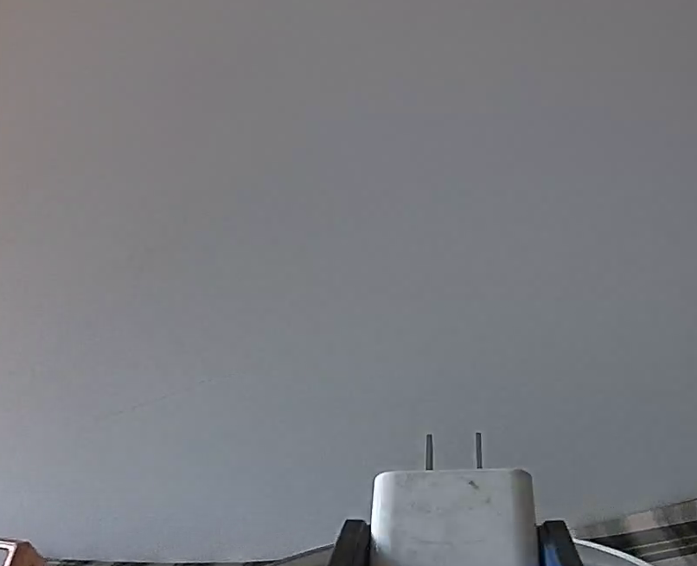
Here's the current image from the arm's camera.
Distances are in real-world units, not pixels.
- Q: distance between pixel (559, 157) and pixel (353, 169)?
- Best guess: 0.150 meters.
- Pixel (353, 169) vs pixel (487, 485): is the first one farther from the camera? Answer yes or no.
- yes
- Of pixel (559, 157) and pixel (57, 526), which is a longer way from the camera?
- Pixel (57, 526) is farther.
